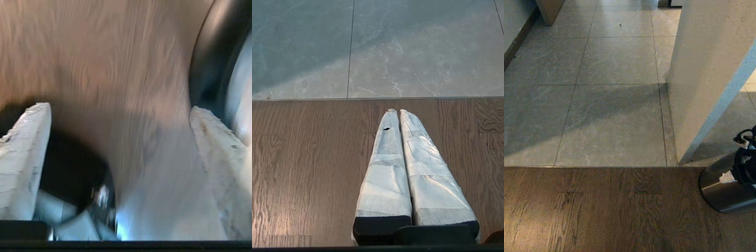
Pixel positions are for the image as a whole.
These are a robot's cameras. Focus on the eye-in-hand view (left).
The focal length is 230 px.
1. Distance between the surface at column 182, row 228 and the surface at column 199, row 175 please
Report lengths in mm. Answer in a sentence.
The direct distance between the surface at column 182, row 228 and the surface at column 199, row 175 works out to 315 mm.
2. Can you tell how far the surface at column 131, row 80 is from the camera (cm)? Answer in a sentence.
Seen from the camera, the surface at column 131, row 80 lies at a depth of 50.9 cm.
